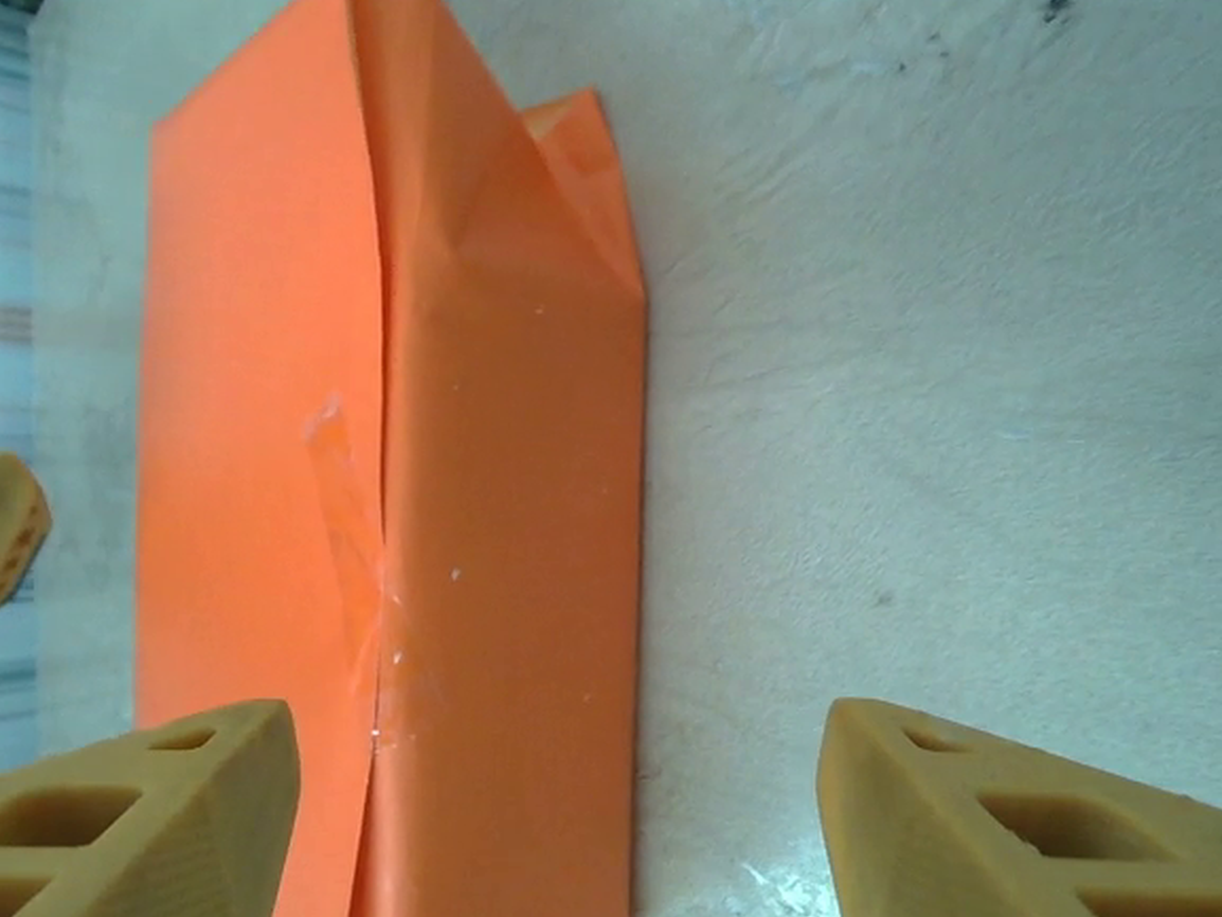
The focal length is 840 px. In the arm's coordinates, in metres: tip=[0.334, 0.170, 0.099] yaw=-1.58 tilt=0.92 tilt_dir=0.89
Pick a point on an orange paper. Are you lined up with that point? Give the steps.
Orange paper: at (392, 388)
Spot straight below the gripper: (903, 638)
Gap right in the image ≈ -0.058 m
Gap up in the image ≈ 0.046 m
Image right, in the arm's axes = (cos(yaw), sin(yaw)) = (cos(-1.58), sin(-1.58)) = (-0.009, -1.000)
Image up, in the arm's axes = (-sin(yaw), cos(yaw)) = (1.000, -0.009)
Move = gap right · image right + gap up · image up = -0.058 · (-0.009, -1.000) + 0.046 · (1.000, -0.009) = (0.047, 0.058) m
Goal = tip + move = (0.334, 0.170) + (0.047, 0.058) = (0.381, 0.228) m
Length of the move = √(0.047² + 0.058²) = 0.075 m
Lined up (within 0.02 m)? 0.075 ≥ 0.02, so no
